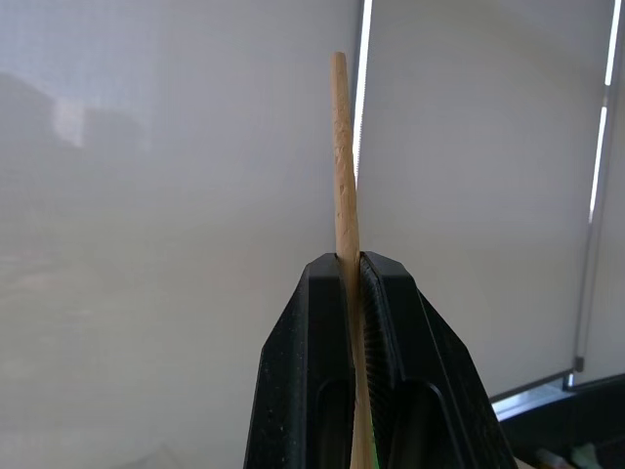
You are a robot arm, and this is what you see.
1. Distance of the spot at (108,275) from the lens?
18.9 inches
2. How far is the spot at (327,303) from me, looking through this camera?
2.7 inches
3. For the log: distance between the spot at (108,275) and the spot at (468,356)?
19.6 inches
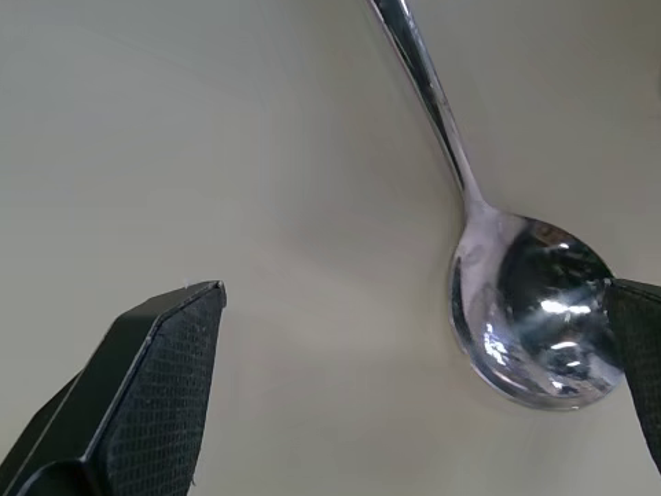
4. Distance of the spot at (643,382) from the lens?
3.4 inches
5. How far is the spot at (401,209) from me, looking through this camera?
5.0 inches
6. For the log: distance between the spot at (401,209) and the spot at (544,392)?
2.2 inches
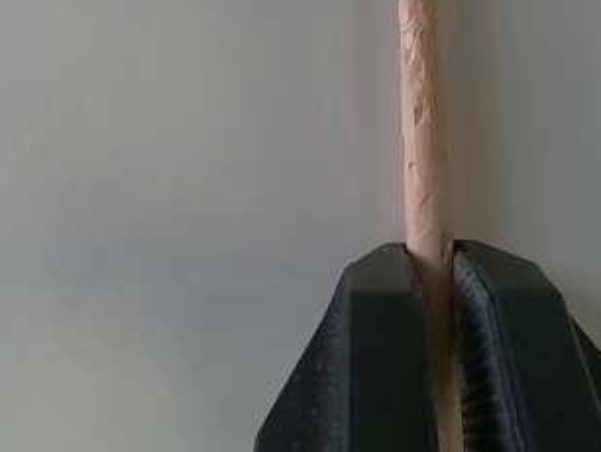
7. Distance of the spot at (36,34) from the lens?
4.6 inches
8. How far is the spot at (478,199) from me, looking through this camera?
4.2 inches
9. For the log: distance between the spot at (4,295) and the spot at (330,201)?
1.8 inches
